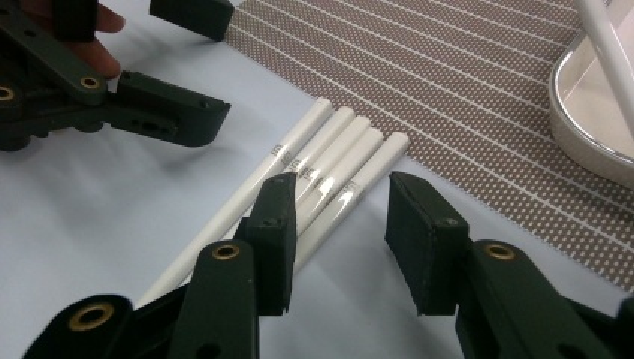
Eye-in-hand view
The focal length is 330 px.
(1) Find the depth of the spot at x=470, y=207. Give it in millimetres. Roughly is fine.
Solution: 115
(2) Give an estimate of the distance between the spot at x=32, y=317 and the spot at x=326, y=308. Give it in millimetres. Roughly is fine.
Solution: 112
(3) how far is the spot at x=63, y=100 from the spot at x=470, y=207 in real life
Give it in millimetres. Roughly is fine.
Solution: 142
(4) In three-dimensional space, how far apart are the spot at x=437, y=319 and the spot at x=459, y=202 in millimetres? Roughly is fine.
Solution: 41
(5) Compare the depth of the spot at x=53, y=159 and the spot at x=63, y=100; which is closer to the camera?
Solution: spot at x=63, y=100
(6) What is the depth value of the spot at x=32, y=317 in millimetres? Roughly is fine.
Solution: 122
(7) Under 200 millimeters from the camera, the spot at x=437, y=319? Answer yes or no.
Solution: yes
